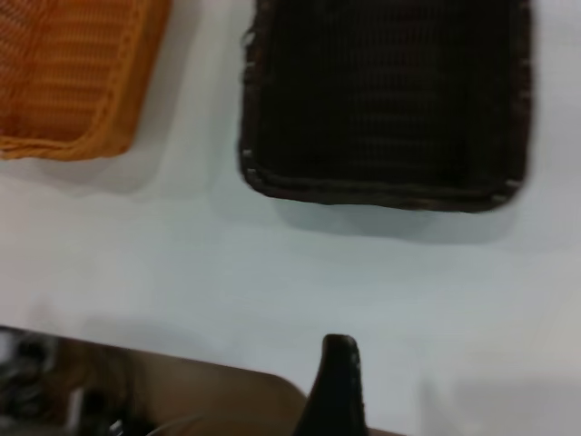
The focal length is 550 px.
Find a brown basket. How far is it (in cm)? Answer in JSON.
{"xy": [392, 104], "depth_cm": 47.4}
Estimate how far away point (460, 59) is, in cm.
46.6
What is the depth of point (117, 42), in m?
0.555
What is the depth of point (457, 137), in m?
0.450
